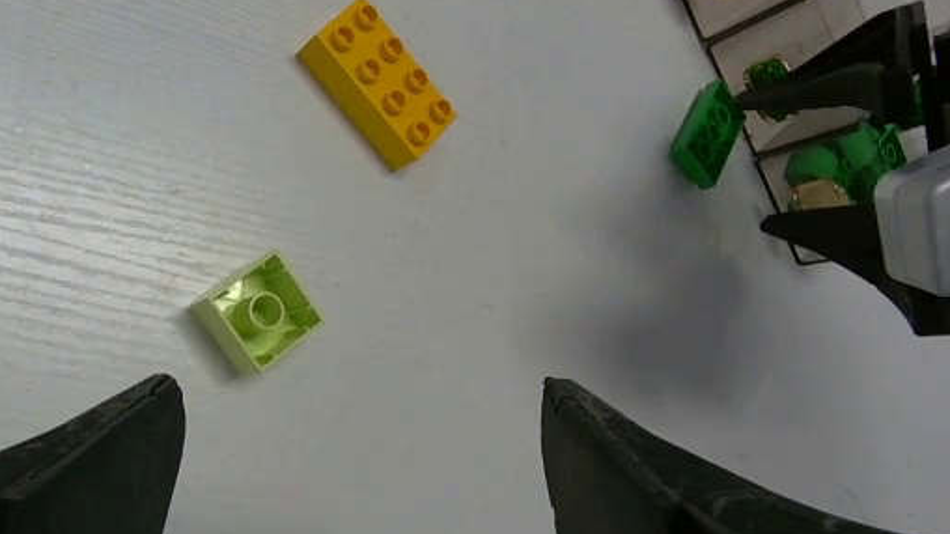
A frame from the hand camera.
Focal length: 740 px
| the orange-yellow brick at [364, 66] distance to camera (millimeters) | 288 |
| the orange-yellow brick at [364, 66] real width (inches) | 1.4 |
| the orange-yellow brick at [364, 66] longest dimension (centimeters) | 6.1 |
